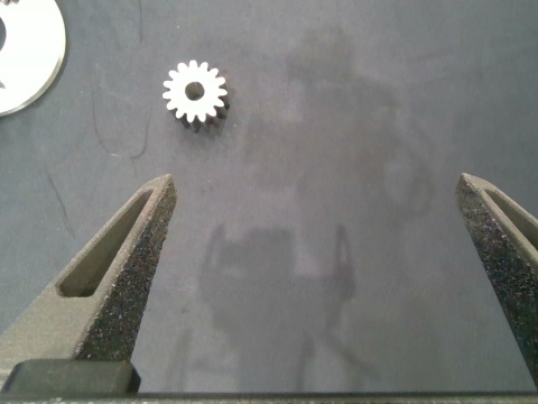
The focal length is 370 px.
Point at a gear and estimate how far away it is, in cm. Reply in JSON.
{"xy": [195, 94], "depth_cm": 30.4}
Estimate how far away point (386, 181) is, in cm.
32.0
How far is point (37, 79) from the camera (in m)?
0.30
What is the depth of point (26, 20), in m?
0.30
